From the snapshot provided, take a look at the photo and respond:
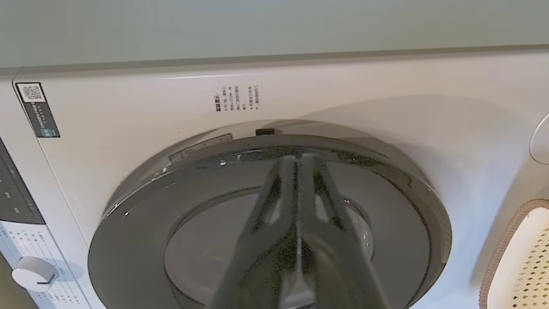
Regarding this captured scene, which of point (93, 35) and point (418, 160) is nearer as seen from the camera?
point (93, 35)

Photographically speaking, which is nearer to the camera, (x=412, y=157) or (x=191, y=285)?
(x=412, y=157)

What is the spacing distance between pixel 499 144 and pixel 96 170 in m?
0.469

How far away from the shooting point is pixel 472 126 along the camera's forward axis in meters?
0.466

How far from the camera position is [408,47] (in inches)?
15.56

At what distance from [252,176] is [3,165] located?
0.859 feet

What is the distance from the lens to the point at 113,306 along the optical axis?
1.847 ft

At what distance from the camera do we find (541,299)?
2.014 feet

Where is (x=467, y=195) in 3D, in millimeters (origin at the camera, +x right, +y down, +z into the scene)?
(257, 56, 543)

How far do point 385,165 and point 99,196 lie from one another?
0.323 m

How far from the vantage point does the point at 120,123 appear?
16.64 inches

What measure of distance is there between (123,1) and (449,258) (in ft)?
1.867

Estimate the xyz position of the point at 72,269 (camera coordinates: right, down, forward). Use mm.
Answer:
(-267, 152, 575)

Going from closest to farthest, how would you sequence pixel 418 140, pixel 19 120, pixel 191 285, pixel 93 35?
pixel 93 35
pixel 19 120
pixel 418 140
pixel 191 285

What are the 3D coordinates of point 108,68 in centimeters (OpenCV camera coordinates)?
(-15.6, -8.1, 39.0)

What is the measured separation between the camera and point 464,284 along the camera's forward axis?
0.685 meters

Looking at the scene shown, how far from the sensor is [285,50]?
0.389 metres

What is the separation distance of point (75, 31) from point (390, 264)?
1.546ft

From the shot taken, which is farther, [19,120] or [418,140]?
[418,140]

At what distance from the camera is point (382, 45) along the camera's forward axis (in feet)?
1.287

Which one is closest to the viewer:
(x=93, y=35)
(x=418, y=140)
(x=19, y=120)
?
(x=93, y=35)

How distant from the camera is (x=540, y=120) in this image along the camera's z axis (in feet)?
1.543

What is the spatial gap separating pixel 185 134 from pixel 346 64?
18.3cm
